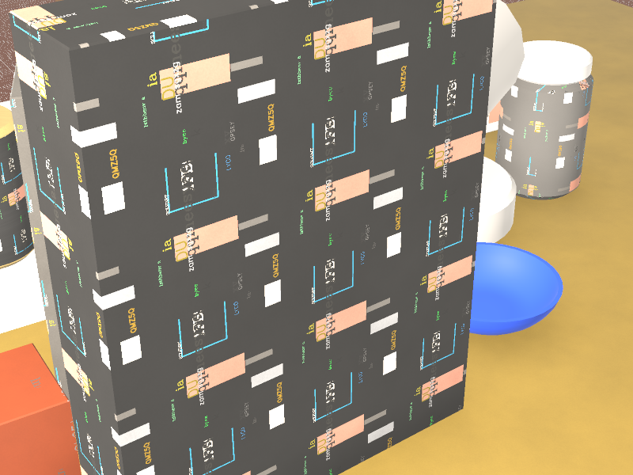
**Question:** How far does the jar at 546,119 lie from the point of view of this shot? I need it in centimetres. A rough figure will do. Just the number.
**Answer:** 84

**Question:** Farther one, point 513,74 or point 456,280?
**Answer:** point 513,74

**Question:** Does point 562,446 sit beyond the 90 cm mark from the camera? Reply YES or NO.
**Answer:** NO

